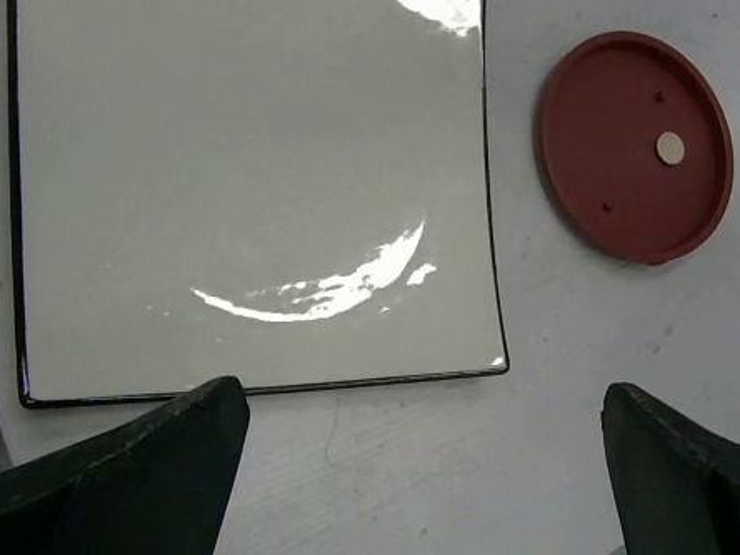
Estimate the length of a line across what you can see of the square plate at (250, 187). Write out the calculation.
True span: about 21.4 cm
Opposite edges: (12, 162), (483, 133)
Apparent span = sqrt((483 - 12)^2 + (162 - 133)^2) = 472 px
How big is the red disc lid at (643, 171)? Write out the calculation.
True span: about 14.1 cm
Opposite edges: (595, 38), (674, 257)
Apparent span = sqrt((674 - 595)^2 + (257 - 38)^2) = 233 px
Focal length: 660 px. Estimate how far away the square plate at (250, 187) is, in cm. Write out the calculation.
Distance from the camera = focal length * true span / apparent span = 660 * 21.4 / 472 = 29.9 cm
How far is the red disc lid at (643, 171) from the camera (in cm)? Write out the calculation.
Distance from the camera = focal length * true span / apparent span = 660 * 14.1 / 233 = 39.9 cm
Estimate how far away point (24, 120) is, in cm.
25.0
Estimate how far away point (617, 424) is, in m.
0.137
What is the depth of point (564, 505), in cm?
37.5
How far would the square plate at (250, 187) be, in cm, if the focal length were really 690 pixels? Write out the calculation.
Distance from the camera = focal length * true span / apparent span = 690 * 21.4 / 472 = 31.3 cm
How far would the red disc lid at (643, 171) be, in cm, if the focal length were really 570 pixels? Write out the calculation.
Distance from the camera = focal length * true span / apparent span = 570 * 14.1 / 233 = 34.5 cm
